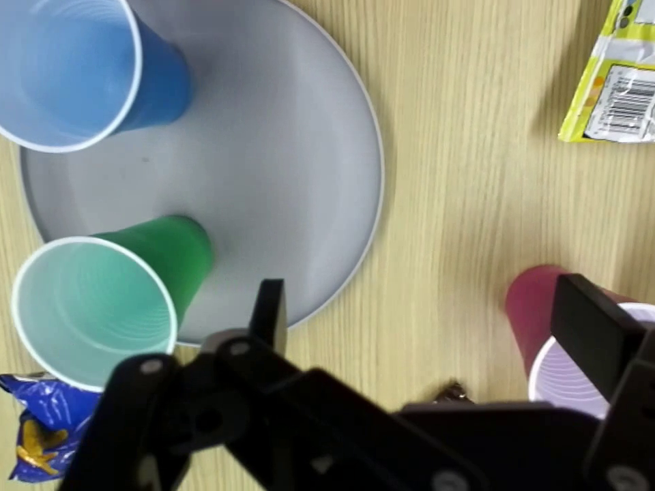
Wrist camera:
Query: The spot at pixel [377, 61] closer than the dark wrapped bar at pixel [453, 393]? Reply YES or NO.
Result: YES.
